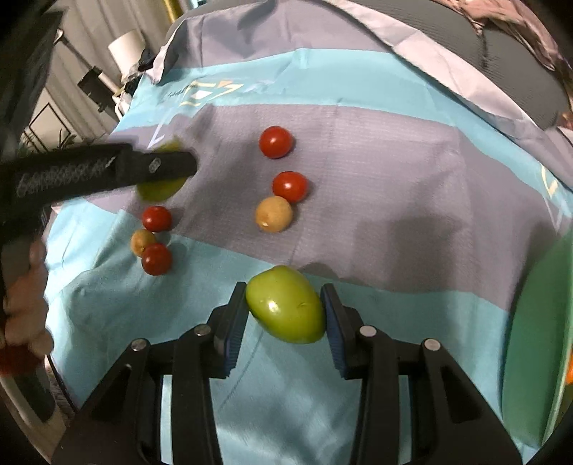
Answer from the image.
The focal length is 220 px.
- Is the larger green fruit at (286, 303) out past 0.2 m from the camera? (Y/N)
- N.
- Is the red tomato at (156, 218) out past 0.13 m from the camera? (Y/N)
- Y.
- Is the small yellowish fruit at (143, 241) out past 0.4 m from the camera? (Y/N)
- N.
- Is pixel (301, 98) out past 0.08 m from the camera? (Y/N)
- Y.
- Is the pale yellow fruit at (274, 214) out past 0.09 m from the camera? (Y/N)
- Y.
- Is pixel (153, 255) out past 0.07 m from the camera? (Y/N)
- Y.
